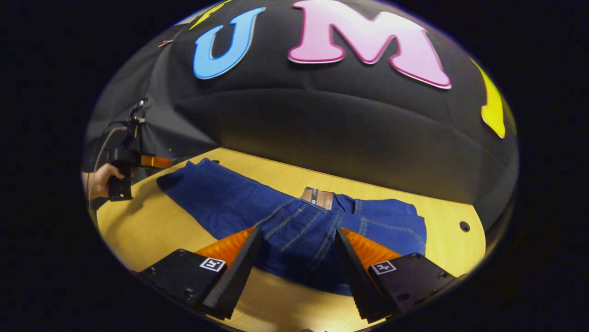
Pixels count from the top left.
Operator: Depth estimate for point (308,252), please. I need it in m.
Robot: I'd say 0.161 metres.
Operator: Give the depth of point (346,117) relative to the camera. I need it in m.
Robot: About 0.287 metres.
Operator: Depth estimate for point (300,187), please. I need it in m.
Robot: Maybe 0.371 metres.
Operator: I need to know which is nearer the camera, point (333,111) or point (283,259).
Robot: Going with point (283,259).
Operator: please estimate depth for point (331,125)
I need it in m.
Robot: 0.316 metres.
